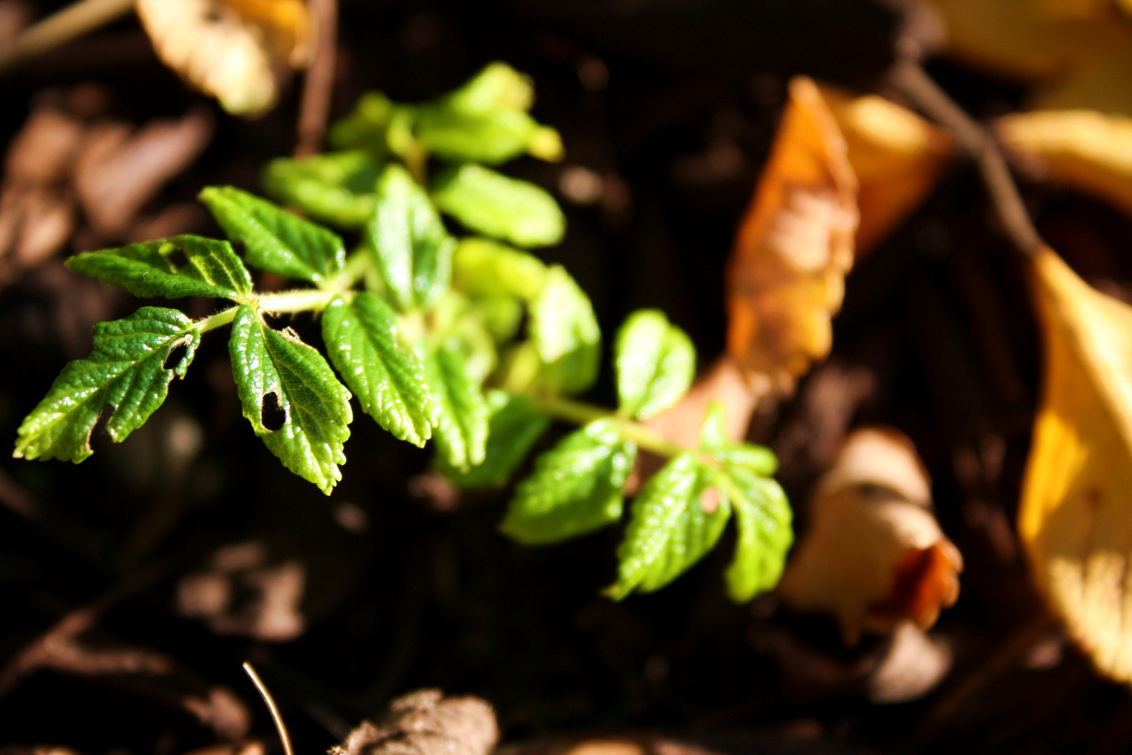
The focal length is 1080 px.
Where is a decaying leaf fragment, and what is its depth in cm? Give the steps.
Position in the image: (792, 247)
Endpoints: (768, 392), (815, 86)
Size in pixels = √((815 - 768)² + (392 - 86)²) = 310 px
Actual size ≈ 4.9 cm
Distance = focal length · actual size / size in pixels = 1080 · 4.9 / 310 = 17.1 cm
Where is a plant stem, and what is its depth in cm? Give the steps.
Position in the image: (618, 422)
Endpoints: (532, 395), (691, 449)
Size in pixels = √((691 - 532)² + (449 - 395)²) = 168 px
Actual size ≈ 2.4 cm
Distance = focal length · actual size / size in pixels = 1080 · 2.4 / 168 = 15.4 cm
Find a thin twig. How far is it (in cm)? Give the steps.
Position in the image: (976, 148)
Endpoints: (905, 60), (1042, 246)
Size in pixels = √((1042 - 905)² + (246 - 60)²) = 231 px
Actual size ≈ 4.2 cm
Distance = focal length · actual size / size in pixels = 1080 · 4.2 / 231 = 19.6 cm
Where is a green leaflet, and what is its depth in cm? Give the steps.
Position in the image: (293, 398)
Endpoints: (239, 309), (339, 479)
Size in pixels = √((339 - 239)² + (479 - 309)²) = 197 px
Actual size ≈ 2.2 cm
Distance = focal length · actual size / size in pixels = 1080 · 2.2 / 197 = 12.1 cm
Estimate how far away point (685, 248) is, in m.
0.20
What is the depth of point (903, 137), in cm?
19.0
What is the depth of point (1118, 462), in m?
0.16
